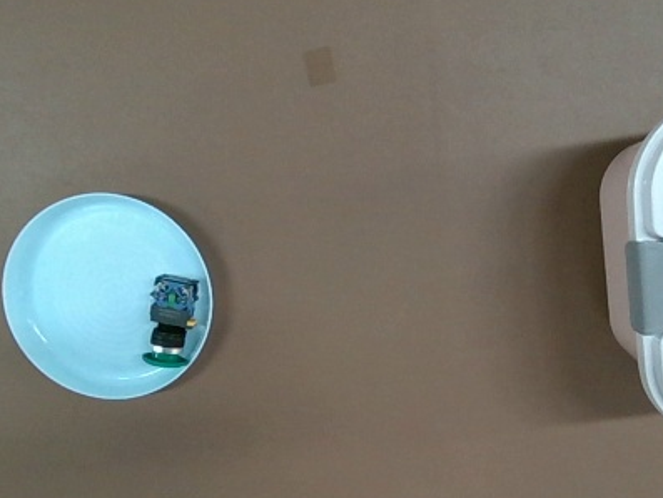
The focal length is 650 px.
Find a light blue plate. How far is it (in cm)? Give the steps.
Position in the image: (84, 264)
Opposite edges: (4, 296), (211, 296)
Size in the image = 211 - 4 = 207 px
Physical size ~ 18.5 cm
Distance = focal length * physical size / size in the image = 650 * 18.5 / 207 = 58.1 cm
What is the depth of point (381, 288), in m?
0.590
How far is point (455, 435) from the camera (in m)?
0.617
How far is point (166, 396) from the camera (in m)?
0.608
